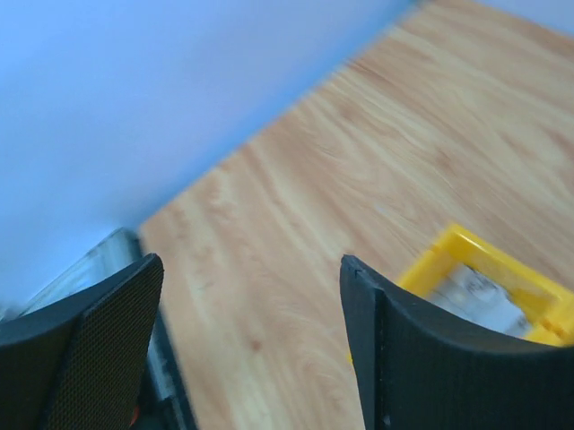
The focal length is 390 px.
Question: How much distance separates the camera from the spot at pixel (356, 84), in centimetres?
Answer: 66.2 cm

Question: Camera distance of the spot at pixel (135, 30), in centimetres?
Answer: 53.8 cm

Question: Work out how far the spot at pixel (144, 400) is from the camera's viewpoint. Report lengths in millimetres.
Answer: 525 mm

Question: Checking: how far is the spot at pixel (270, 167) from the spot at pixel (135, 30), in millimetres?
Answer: 288 mm

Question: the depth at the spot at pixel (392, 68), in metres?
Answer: 0.643 m

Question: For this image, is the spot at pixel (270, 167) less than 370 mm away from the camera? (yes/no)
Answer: no

